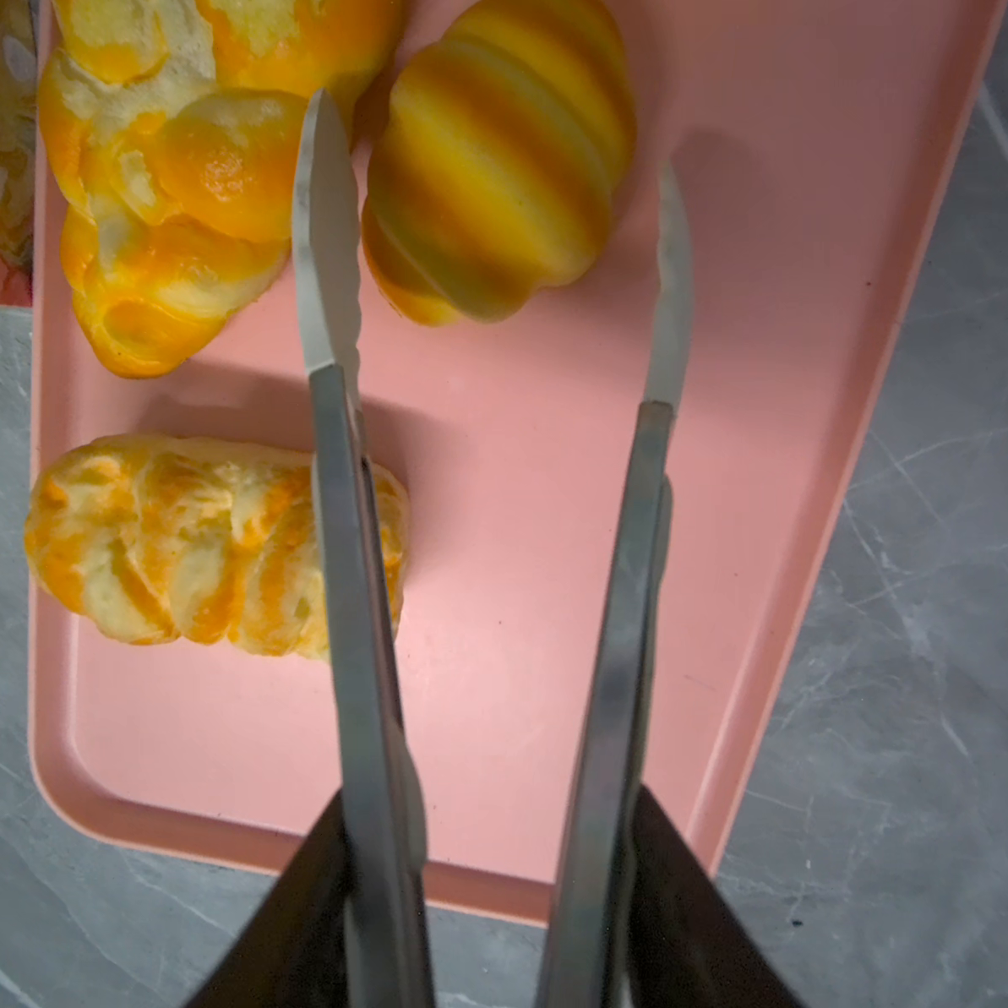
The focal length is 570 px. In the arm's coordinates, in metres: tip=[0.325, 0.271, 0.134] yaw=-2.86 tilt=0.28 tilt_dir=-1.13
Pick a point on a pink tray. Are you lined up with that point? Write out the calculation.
Pink tray: at (498, 682)
Spot straight below the gripper: (496, 570)
Gap right in the image ≈ 0.000 m
Gap up in the image ≈ -0.043 m
Image right, in the arm's axes = (cos(yaw), sin(yaw)) = (cos(-2.86), sin(-2.86)) = (-0.961, -0.278)
Image up, in the arm's axes = (-sin(yaw), cos(yaw)) = (0.278, -0.961)
Move = gap right · image right + gap up · image up = 0.000 · (-0.961, -0.278) + (-0.043) · (0.278, -0.961) = (-0.012, 0.041) m
New position = tip + move = (0.325, 0.271) + (-0.012, 0.041) = (0.313, 0.312) m
Distance to move = √((-0.012)² + 0.041²) = 0.043 m
Lined up (within 0.02 m)? 0.043 ≥ 0.02, so no
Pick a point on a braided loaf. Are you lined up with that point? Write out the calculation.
Braided loaf: at (166, 216)
Spot straight below the gripper: (496, 570)
Gap right in the image ≈ -0.091 m
Gap up in the image ≈ 0.106 m
Image right, in the arm's axes = (cos(yaw), sin(yaw)) = (cos(-2.86), sin(-2.86)) = (-0.961, -0.278)
Image up, in the arm's axes = (-sin(yaw), cos(yaw)) = (0.278, -0.961)
Move = gap right · image right + gap up · image up = -0.091 · (-0.961, -0.278) + 0.106 · (0.278, -0.961) = (0.117, -0.077) m
New position = tip + move = (0.325, 0.271) + (0.117, -0.077) = (0.442, 0.194) m
Distance to move = √(0.117² + (-0.077)²) = 0.140 m
Lined up (within 0.02 m)? 0.140 ≥ 0.02, so no
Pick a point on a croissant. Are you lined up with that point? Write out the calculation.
Croissant: at (494, 175)
Spot straight below the gripper: (496, 570)
Gap right in the image ≈ 0.000 m
Gap up in the image ≈ 0.112 m
Image right, in the arm's axes = (cos(yaw), sin(yaw)) = (cos(-2.86), sin(-2.86)) = (-0.961, -0.278)
Image up, in the arm's axes = (-sin(yaw), cos(yaw)) = (0.278, -0.961)
Move = gap right · image right + gap up · image up = 0.000 · (-0.961, -0.278) + 0.112 · (0.278, -0.961) = (0.031, -0.108) m
New position = tip + move = (0.325, 0.271) + (0.031, -0.108) = (0.356, 0.163) m
Distance to move = √(0.031² + (-0.108)²) = 0.112 m
Lined up (within 0.02 m)? 0.112 ≥ 0.02, so no
